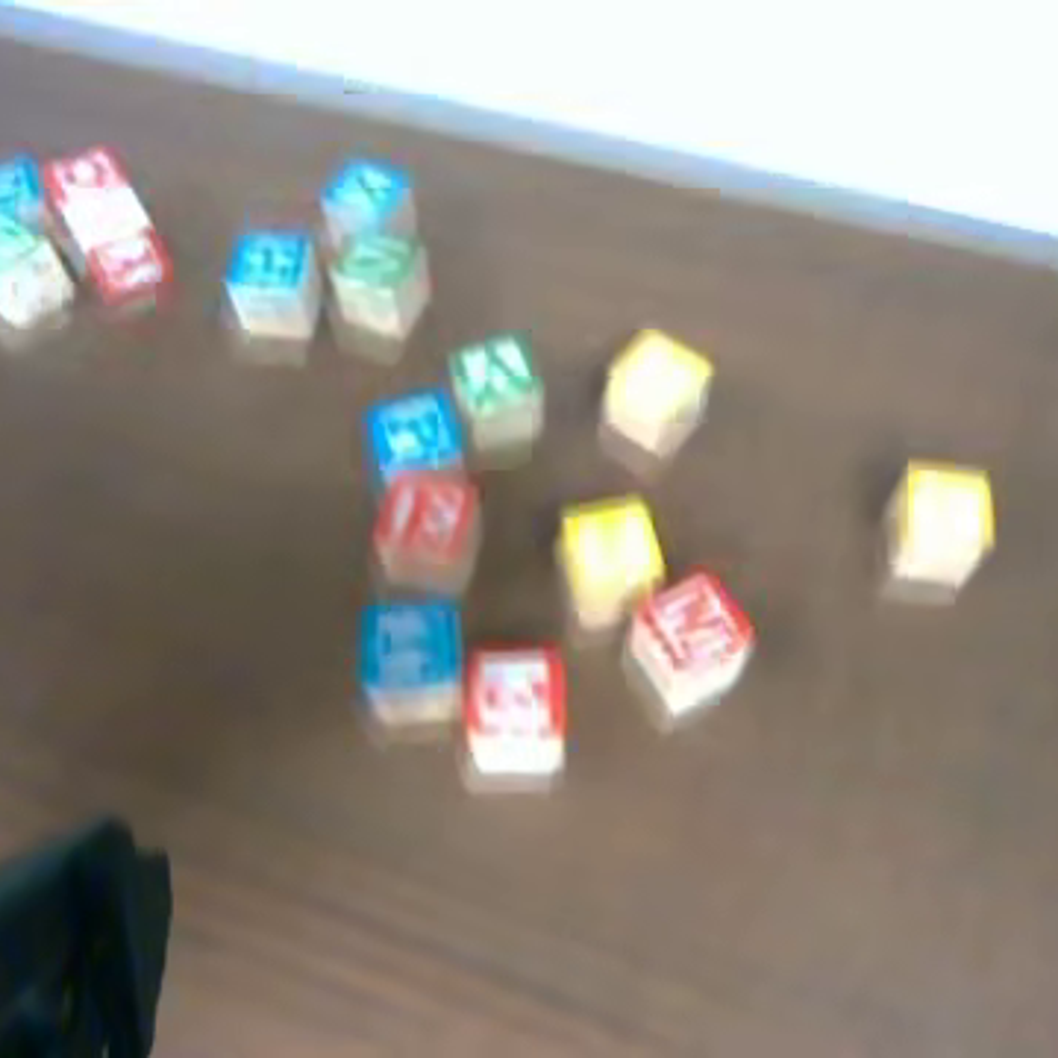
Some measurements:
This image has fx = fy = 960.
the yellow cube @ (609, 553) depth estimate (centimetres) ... 33.5
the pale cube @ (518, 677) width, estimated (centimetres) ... 3.2
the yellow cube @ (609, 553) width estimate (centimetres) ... 3.4
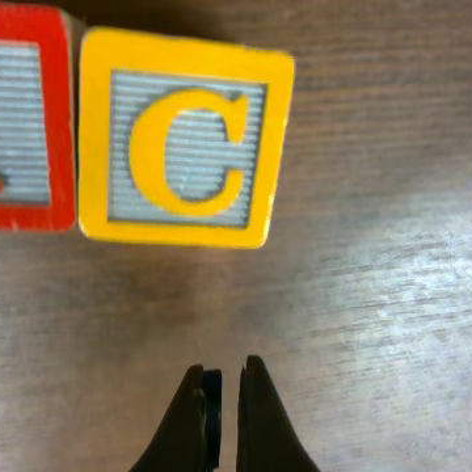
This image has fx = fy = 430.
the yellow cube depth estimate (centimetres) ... 6.0
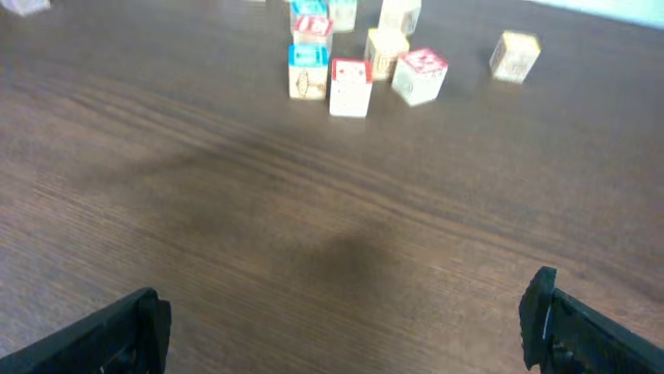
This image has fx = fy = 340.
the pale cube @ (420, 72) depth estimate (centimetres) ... 26.7
